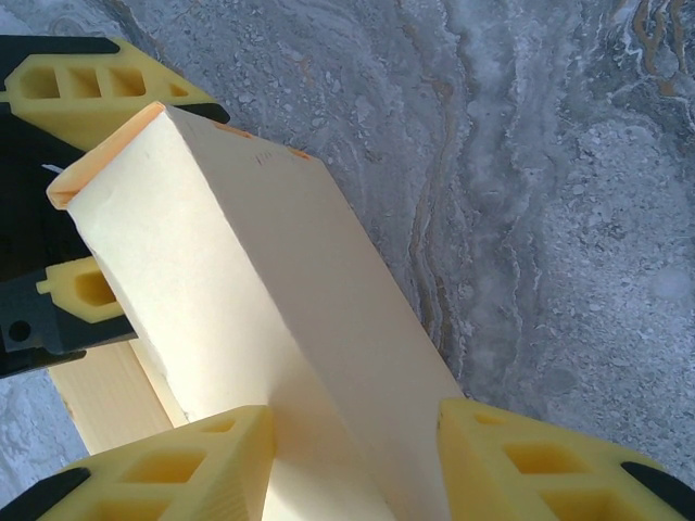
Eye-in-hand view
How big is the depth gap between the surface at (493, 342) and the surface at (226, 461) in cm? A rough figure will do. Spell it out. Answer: eleven centimetres
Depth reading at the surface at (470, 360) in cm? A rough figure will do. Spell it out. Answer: eighteen centimetres
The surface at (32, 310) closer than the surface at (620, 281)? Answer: yes
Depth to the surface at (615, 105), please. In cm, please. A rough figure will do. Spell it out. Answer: sixteen centimetres
